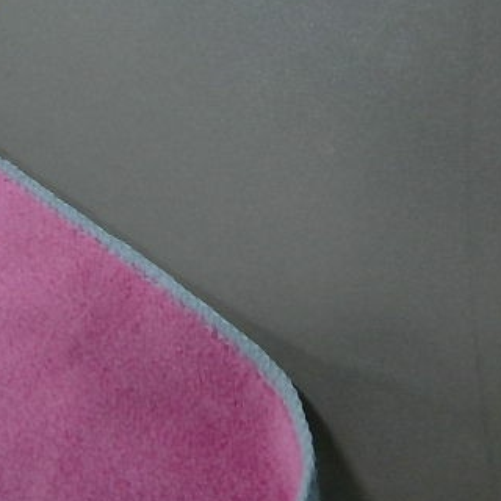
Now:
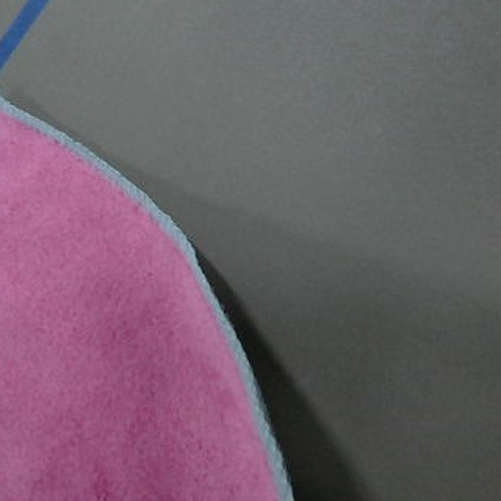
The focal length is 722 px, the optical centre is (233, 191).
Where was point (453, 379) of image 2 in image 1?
[410, 430]
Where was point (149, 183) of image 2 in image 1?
[83, 207]
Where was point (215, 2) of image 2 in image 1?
[158, 11]
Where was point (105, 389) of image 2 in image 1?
[27, 437]
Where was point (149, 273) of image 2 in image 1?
[79, 306]
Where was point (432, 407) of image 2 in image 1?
[388, 462]
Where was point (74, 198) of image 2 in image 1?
[1, 222]
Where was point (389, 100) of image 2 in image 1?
[342, 118]
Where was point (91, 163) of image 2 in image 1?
[21, 184]
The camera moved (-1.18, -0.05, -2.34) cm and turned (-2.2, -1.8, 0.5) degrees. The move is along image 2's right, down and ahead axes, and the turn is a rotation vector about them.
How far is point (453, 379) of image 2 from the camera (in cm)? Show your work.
Match in image 1: (410, 430)
Lens distortion: small
Without the rotation = (410, 430) rotated by (2.2, 1.8, -0.5) degrees = (434, 400)
Shift in y = 400 - 379 = 21 px
Pixels from centre = 400 - 191 = 209 px
Depth = (focal length × move down - pixels from centre × move ahead) / shift = (722 × (-0.05) - 209 × (-2.34)) / 21 = (-36.1 - (-489.06)) / 21 = 452.96 / 21 = 21.6 cm
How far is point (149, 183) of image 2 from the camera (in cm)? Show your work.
Match in image 1: (83, 207)
Lens distortion: small
Without the rotation = (83, 207) rotated by (2.2, 1.8, -0.5) degrees = (107, 180)
Shift in x = 107 - 149 = -42 px
Pixels from centre = 107 - 233 = -126 px
Depth = (focal length × move right - pixels from centre × move ahead) / shift = (722 × (-1.18) - (-126) × (-2.34)) / (-42) = (-851.96 - 294.84) / (-42) = -1146.8 / (-42) = 27.3 cm
